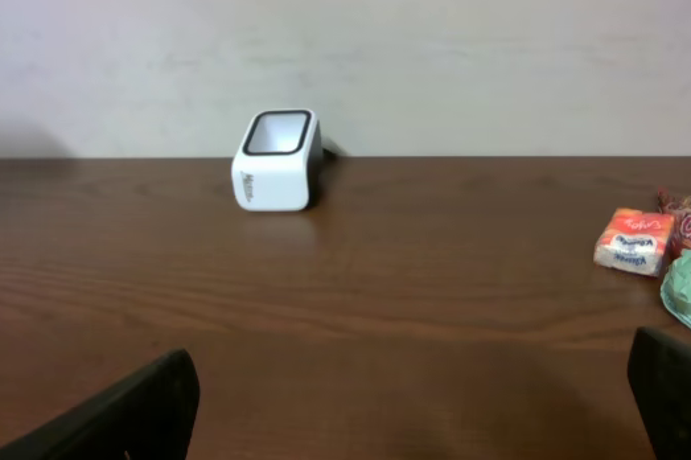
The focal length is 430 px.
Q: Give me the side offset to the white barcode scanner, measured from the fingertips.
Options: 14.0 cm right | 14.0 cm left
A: 14.0 cm left
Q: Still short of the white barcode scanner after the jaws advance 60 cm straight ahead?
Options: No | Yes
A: No
